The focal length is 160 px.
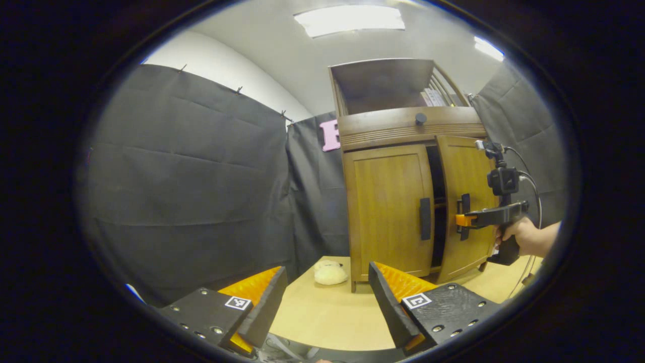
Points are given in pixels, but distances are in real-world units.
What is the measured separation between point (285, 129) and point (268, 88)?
92.7cm

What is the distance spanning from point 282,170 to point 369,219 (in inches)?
48.77

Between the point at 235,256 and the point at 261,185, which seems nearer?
the point at 235,256

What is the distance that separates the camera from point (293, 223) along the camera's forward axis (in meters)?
1.520

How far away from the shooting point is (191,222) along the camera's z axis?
0.782 meters

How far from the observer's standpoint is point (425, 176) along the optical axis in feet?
1.605

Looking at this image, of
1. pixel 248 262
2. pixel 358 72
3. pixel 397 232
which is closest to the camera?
pixel 397 232

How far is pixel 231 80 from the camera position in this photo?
130.0cm

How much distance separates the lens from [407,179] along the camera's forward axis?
514mm

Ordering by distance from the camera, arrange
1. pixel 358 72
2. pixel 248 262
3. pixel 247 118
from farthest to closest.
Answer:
1. pixel 247 118
2. pixel 248 262
3. pixel 358 72

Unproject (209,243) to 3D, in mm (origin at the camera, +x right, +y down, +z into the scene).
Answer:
(-772, 473, 845)

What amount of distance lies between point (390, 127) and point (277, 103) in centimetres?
205.8

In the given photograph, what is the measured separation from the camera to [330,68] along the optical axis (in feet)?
2.495

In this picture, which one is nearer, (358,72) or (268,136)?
(358,72)

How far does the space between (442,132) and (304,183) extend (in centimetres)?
130.8

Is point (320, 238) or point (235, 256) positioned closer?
point (235, 256)

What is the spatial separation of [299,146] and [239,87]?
3.701ft

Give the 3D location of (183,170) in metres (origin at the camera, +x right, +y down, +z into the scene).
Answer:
(-0.939, -0.099, 0.792)

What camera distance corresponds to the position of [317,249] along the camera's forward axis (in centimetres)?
140.2

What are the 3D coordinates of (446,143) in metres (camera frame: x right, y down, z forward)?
(0.391, -0.142, 0.379)

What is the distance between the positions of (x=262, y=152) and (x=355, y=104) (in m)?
0.963

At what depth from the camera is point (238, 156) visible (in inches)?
47.22

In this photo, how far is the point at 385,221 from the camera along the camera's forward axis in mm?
528
